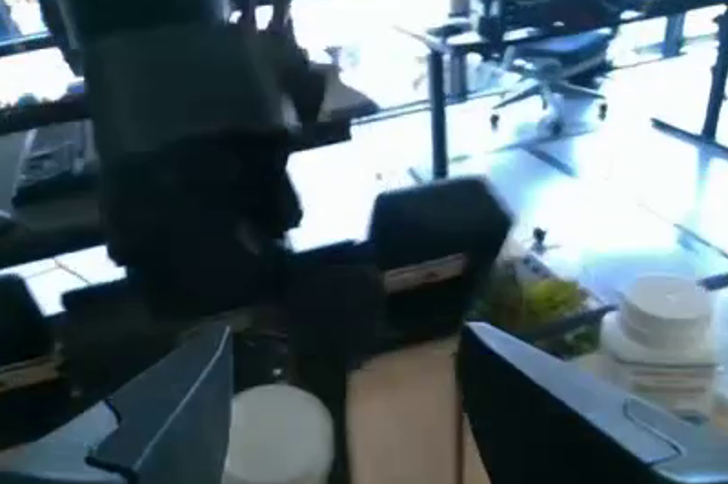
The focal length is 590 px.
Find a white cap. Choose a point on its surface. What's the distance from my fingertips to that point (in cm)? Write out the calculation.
Where the fingertips would meet: pixel (356, 345), depth ≈ 10.9 cm
White cap: pixel (665, 310), depth ≈ 27.7 cm
Forward = object depth - fingertip depth = 27.7 - 10.9 = 16.8 cm
Right of the fingertips ≈ 16.2 cm
Down from the fingertips ≈ 1.3 cm
Total distance = √(forward² + right² + down²) = √(16.8² + 16.2² + 1.3²) = 23.4 cm
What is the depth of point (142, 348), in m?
0.170
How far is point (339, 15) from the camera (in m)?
3.536
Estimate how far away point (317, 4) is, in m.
3.493
